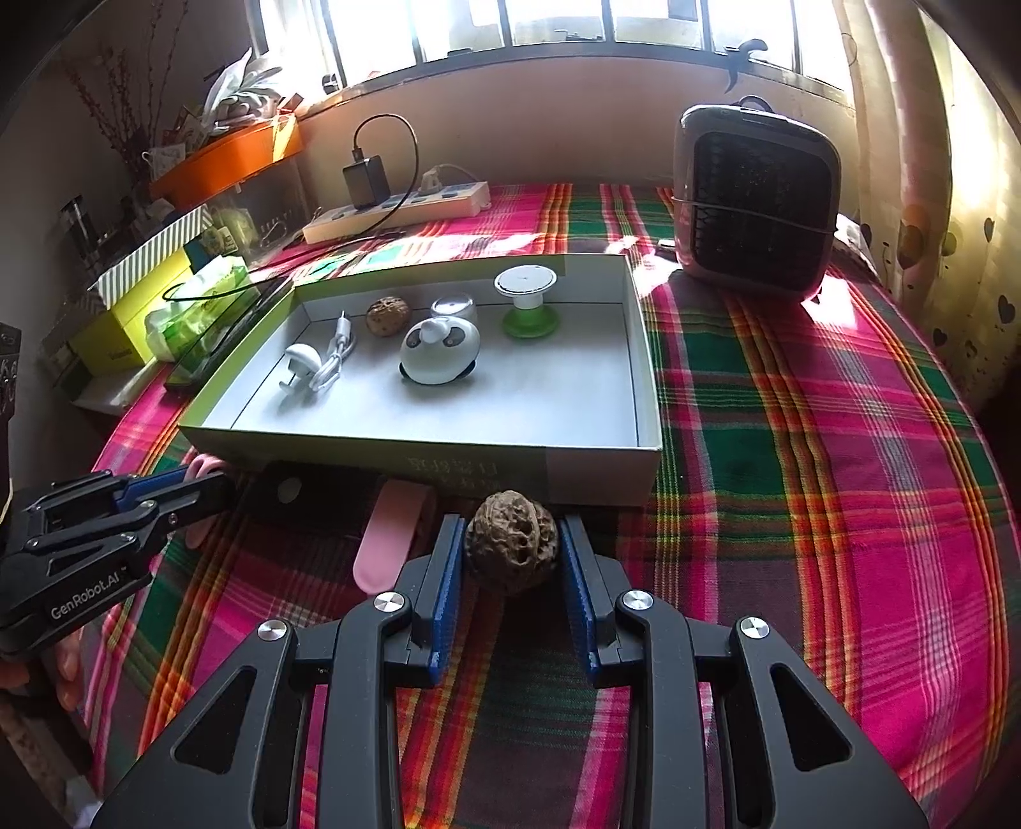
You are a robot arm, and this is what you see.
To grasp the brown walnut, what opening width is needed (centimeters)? ~2.8 cm
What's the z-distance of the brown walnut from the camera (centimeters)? ~10.2 cm
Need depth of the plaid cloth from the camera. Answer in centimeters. ~14.7 cm
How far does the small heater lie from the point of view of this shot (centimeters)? ~17.4 cm
